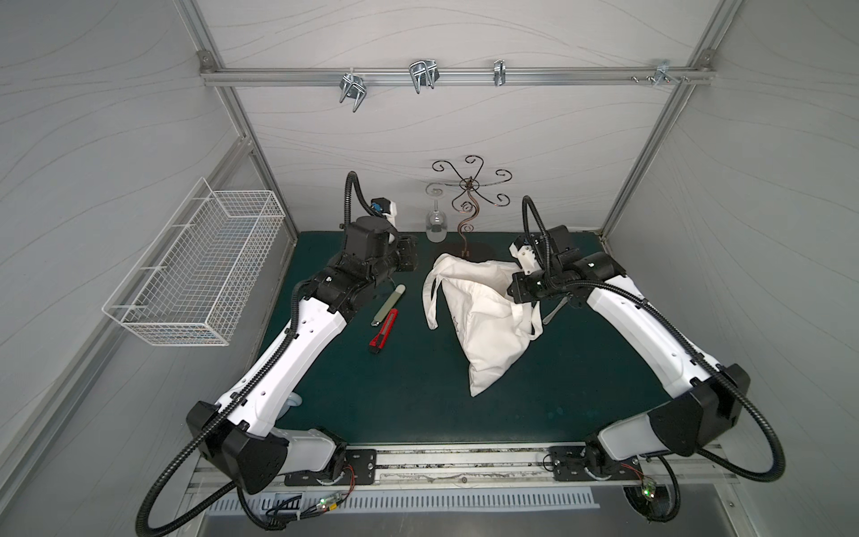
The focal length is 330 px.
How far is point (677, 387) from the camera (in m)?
0.437
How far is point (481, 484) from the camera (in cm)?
73.3
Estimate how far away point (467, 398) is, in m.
0.862
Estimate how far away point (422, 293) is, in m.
0.925
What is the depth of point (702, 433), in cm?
42.0
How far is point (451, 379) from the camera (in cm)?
88.1
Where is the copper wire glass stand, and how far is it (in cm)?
(468, 198), 95.6 cm
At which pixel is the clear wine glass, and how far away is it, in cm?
(435, 223), 96.7 cm
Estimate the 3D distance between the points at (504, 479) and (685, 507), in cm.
37.4
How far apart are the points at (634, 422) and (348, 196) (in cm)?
60.5
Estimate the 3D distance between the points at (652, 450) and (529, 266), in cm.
38.2
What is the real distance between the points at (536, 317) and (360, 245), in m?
0.532
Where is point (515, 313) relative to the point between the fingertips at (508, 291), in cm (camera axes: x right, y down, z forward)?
-0.2, 4.2, -7.6
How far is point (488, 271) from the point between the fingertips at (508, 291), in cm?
9.3
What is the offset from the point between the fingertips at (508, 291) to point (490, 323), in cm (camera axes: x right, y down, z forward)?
-3.8, 8.6, 4.5
